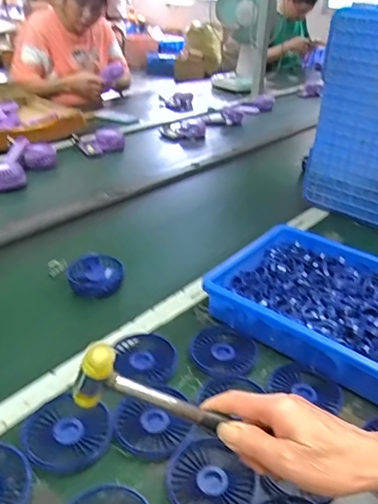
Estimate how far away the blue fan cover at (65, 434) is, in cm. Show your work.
Edges: (19, 434), (112, 434)
True size: about 9.7 cm
Size in the image = 112 - 19 = 93 px
Focal length: about 450 px
Depth = focal length * true size / size in the image = 450 * 9.7 / 93 = 46.9 cm
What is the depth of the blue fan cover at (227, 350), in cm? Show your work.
Edges: (189, 350), (257, 350)
True size: about 9.0 cm
Size in the image = 257 - 189 = 68 px
Depth = focal length * true size / size in the image = 450 * 9.0 / 68 = 59.6 cm
